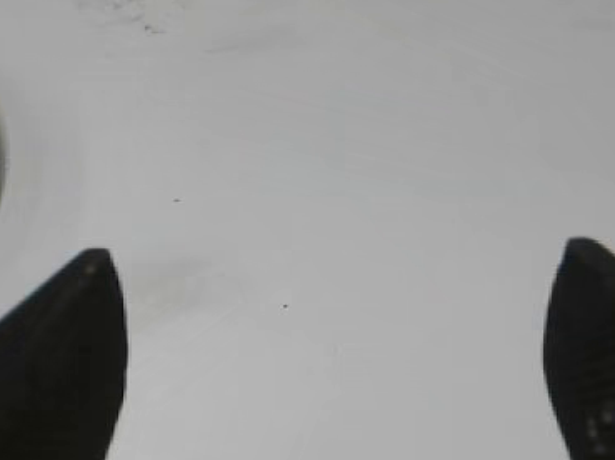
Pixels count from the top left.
**Question:** Let me check the distance from the point at (219, 114) to the point at (189, 354). Give it in metres.
**Answer:** roughly 0.119 m

**Question:** The point at (284, 12) is how far from the camera (metres)?
**Answer:** roughly 0.424 m

**Question:** How much farther off is the point at (385, 64) than the point at (189, 354) (metres)?
**Answer:** roughly 0.070 m

**Question:** Compared with the point at (289, 395), is the point at (219, 114) closer to the camera?
**Answer:** nope

